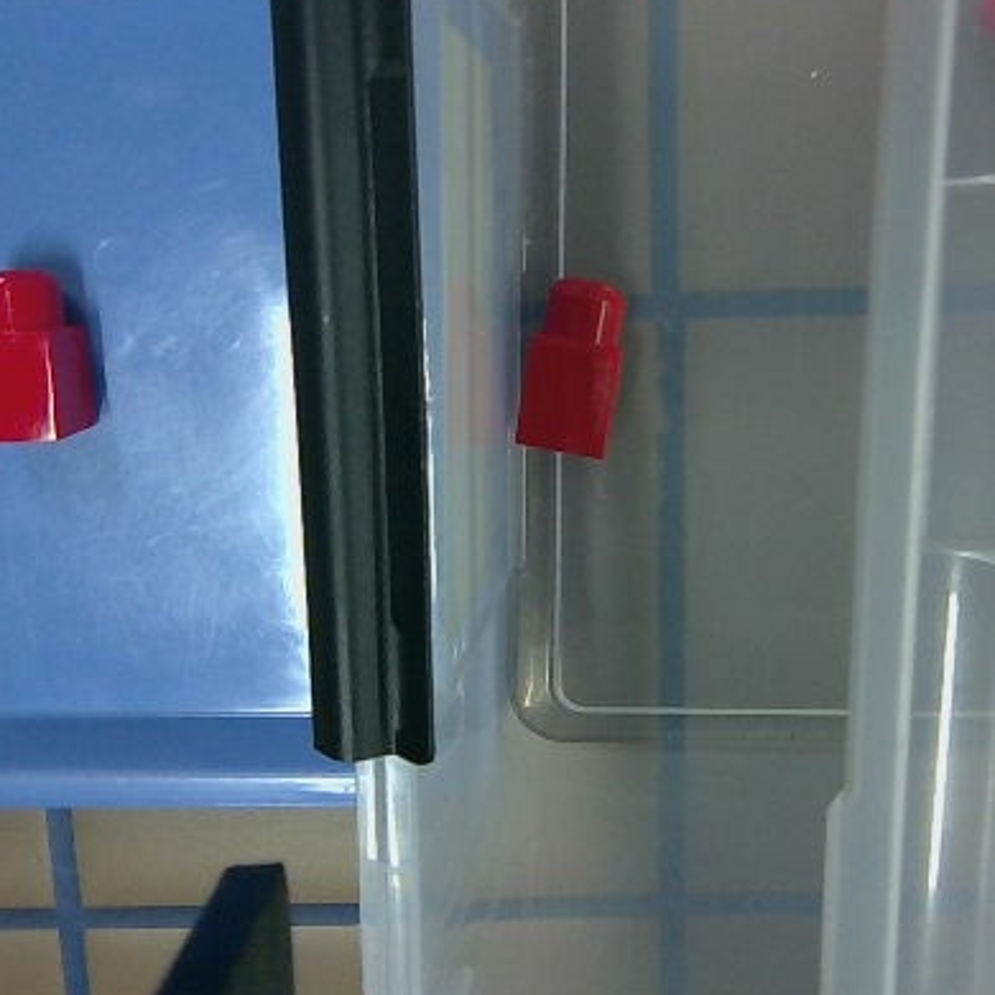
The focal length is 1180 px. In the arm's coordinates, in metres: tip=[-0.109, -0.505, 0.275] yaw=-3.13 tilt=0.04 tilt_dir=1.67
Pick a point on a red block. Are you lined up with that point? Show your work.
Red block: pixel (26, 366)
Where the gripper would land: (589, 502)
Error right in the image ≈ -0.187 m
Error up in the image ≈ 0.056 m
Image right, in the arm's axes = (cos(yaw), sin(yaw)) = (cos(-3.13), sin(-3.13)) = (-1.000, -0.012)
Image up, in the arm's axes = (-sin(yaw), cos(yaw)) = (0.012, -1.000)
Move = error right · image right + error up · image up = -0.187 · (-1.000, -0.012) + 0.056 · (0.012, -1.000) = (0.188, -0.054) m
New position = tip + move = (-0.109, -0.505) + (0.188, -0.054) = (0.079, -0.559) m
Distance to move = √(0.188² + (-0.054)²) = 0.196 m
Lined up (within 0.02 m)? 0.196 ≥ 0.02, so no
